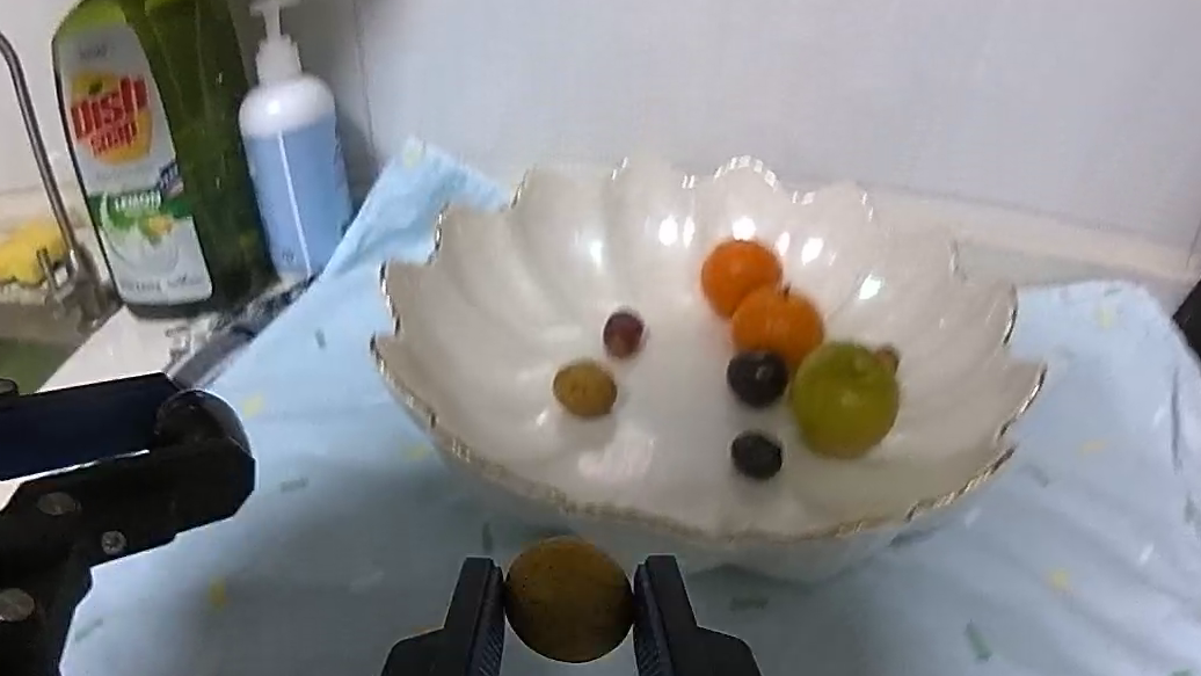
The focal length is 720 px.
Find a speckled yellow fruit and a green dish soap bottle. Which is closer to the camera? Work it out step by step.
Speckled yellow fruit: pixel (567, 593), depth ≈ 11.3 cm
Green dish soap bottle: pixel (148, 59), depth ≈ 31.5 cm
Comparison: 11.3 < 31.5
Closer to the camera: speckled yellow fruit
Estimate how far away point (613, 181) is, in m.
0.40
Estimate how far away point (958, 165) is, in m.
0.38
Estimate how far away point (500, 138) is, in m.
0.43
